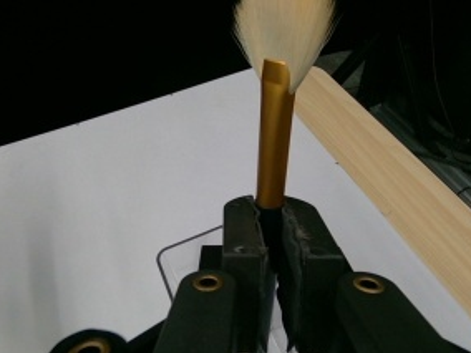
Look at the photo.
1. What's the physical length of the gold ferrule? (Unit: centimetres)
3.7
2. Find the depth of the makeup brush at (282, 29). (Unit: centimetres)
7.7
